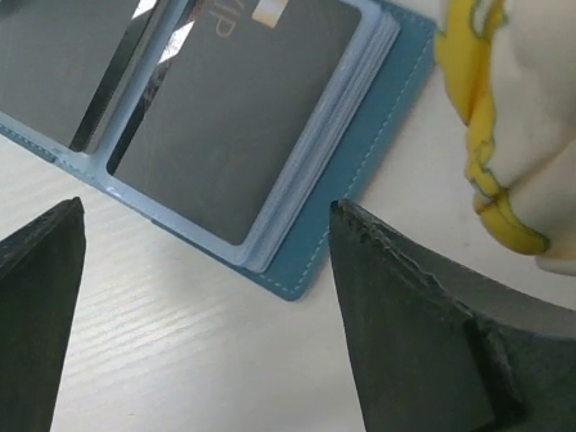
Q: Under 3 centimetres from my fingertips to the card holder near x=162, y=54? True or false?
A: False
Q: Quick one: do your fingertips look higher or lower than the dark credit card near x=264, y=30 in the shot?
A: Lower
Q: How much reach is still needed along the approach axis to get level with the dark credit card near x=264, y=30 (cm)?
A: 6.4 centimetres
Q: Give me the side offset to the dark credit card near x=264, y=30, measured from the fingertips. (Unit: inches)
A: Right: 0.8 inches
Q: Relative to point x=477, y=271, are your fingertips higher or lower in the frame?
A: Higher
